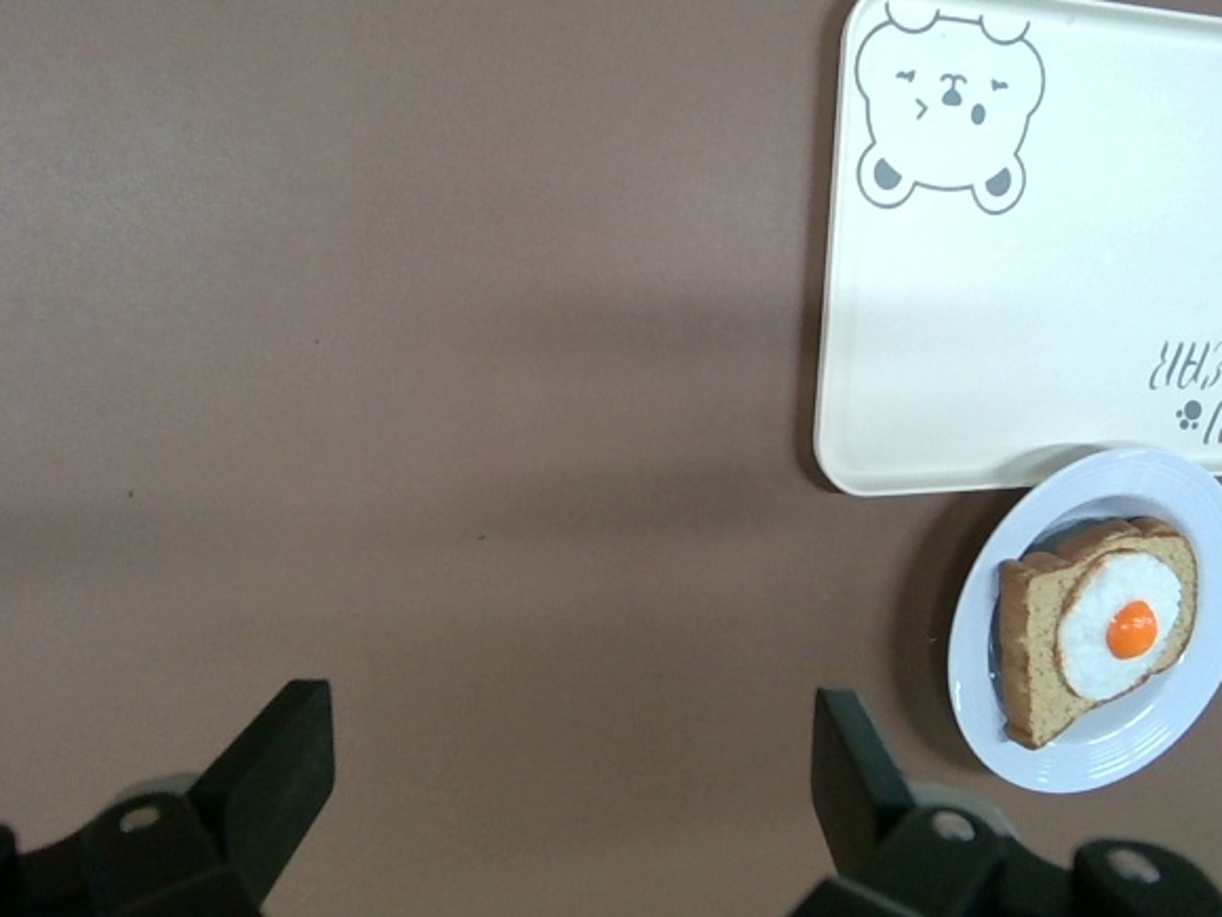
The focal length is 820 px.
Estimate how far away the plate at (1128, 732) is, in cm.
49.0
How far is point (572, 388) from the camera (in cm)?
40.7
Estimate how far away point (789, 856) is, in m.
0.494
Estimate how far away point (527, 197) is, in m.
0.384
